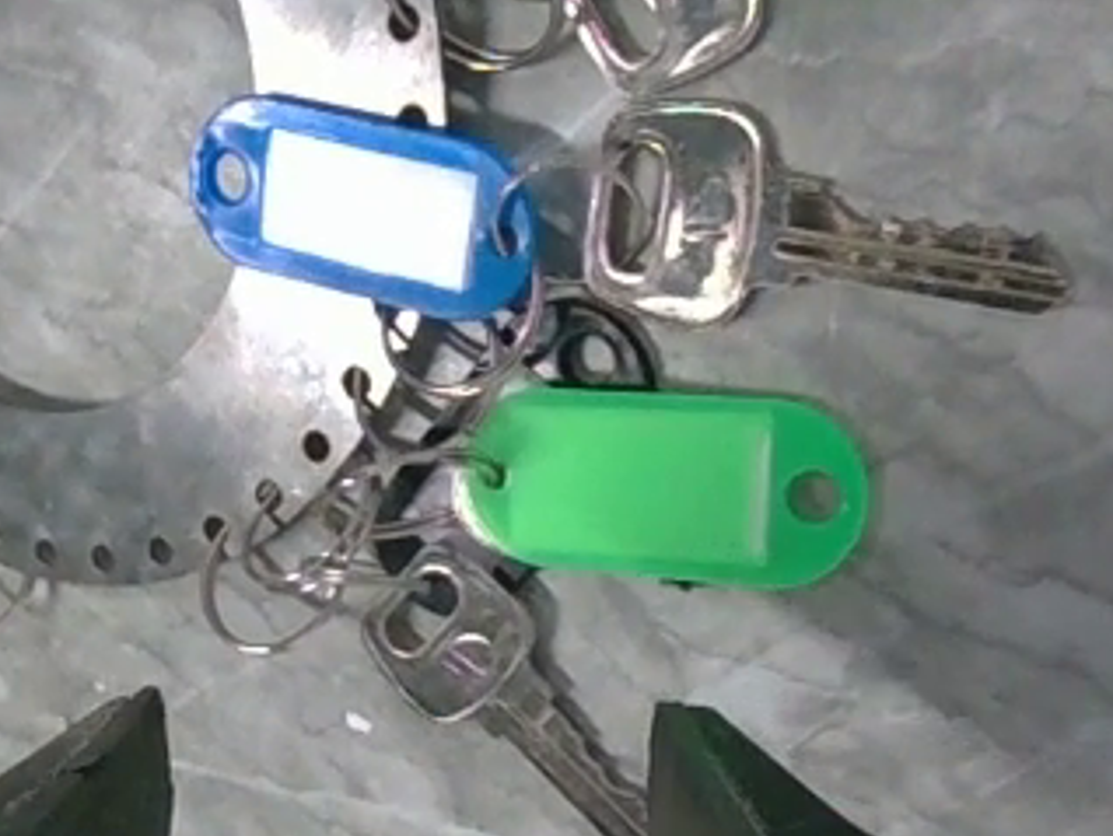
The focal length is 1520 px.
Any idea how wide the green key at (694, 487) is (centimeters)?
2.2 centimeters

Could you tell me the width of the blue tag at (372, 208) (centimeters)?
2.1 centimeters

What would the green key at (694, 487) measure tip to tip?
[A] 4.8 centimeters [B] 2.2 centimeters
[A] 4.8 centimeters

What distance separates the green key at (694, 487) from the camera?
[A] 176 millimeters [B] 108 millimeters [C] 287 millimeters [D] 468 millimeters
[A] 176 millimeters

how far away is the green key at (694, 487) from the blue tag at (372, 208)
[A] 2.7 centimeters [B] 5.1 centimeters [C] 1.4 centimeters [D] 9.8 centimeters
[B] 5.1 centimeters

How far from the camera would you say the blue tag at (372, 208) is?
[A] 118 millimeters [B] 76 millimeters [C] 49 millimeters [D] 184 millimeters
[D] 184 millimeters

